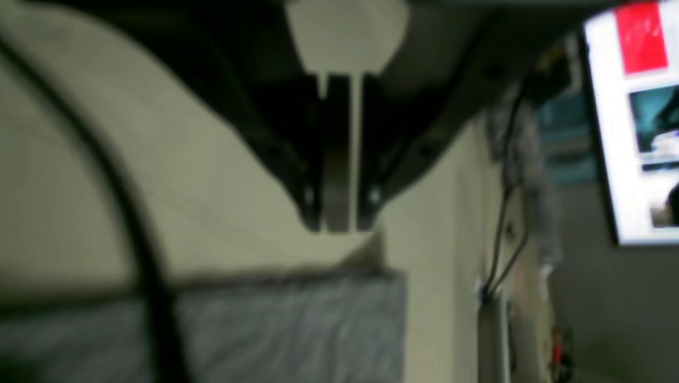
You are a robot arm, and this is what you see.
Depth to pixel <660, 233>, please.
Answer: The camera is 52.4 centimeters from pixel <660, 233>.
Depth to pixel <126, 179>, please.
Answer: The camera is 14.6 centimeters from pixel <126, 179>.
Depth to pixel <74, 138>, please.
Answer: The camera is 13.3 centimeters from pixel <74, 138>.
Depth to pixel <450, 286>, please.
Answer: The camera is 47.6 centimeters from pixel <450, 286>.
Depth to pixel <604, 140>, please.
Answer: The camera is 55.4 centimeters from pixel <604, 140>.
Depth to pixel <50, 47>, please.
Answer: The camera is 13.0 centimeters from pixel <50, 47>.
